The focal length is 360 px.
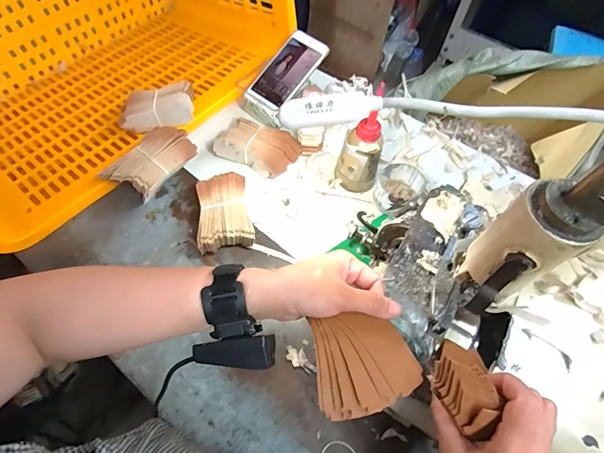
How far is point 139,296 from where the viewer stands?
0.291m

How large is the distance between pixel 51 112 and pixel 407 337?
2.325 ft

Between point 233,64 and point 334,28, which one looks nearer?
point 233,64

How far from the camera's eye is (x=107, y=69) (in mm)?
722

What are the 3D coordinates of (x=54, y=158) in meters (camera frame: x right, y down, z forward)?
(-0.395, -0.108, 0.582)

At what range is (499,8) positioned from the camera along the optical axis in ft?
5.671

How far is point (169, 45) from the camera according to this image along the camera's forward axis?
757 millimetres

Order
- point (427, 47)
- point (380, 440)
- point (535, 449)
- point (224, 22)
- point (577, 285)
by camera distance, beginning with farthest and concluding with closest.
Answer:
point (427, 47), point (224, 22), point (380, 440), point (577, 285), point (535, 449)

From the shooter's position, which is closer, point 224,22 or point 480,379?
point 480,379

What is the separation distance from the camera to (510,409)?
266 mm

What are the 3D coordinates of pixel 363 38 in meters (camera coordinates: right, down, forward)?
(0.273, -0.841, 1.631)

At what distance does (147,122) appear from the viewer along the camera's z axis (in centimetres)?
57.9

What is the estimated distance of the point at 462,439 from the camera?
0.945 feet

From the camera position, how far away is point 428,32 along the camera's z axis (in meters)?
1.786

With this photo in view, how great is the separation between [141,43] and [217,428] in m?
0.756

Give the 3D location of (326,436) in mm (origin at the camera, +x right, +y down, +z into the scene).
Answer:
(28, 242, 421)

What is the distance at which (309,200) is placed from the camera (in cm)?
57.3

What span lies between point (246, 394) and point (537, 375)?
1.014 ft

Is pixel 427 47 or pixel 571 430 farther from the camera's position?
pixel 427 47

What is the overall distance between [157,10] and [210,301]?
0.802 metres

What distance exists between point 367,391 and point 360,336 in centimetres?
4.3

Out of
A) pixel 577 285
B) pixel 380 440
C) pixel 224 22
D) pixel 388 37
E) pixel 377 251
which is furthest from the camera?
pixel 388 37

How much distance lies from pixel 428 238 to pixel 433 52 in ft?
5.917
